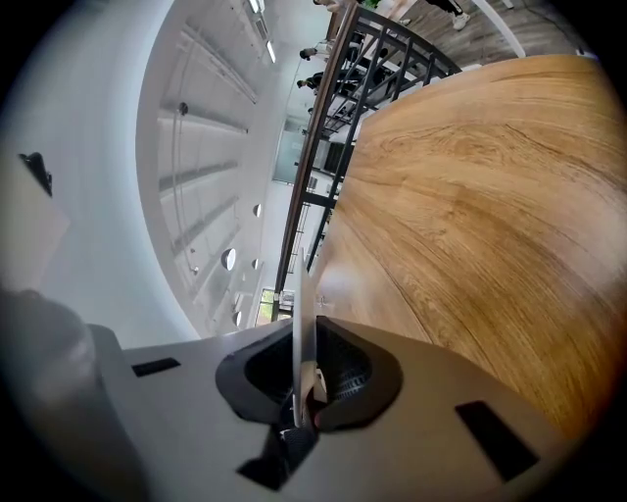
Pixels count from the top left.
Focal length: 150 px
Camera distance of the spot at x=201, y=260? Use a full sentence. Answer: The z-distance from the camera to the spot at x=201, y=260 is 319.6cm.
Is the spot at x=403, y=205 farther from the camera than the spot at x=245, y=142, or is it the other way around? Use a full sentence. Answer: Of the spot at x=403, y=205 and the spot at x=245, y=142, the camera is farther from the spot at x=245, y=142.
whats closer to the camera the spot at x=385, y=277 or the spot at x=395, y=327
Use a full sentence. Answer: Of the spot at x=385, y=277 and the spot at x=395, y=327, the camera is closer to the spot at x=395, y=327.
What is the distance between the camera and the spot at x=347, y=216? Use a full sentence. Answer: The spot at x=347, y=216 appears at a camera distance of 53.1cm.
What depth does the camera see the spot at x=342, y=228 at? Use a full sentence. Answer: The scene depth at the spot at x=342, y=228 is 55.9cm.
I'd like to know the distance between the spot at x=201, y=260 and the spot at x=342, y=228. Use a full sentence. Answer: The spot at x=201, y=260 and the spot at x=342, y=228 sit about 393.6cm from each other.
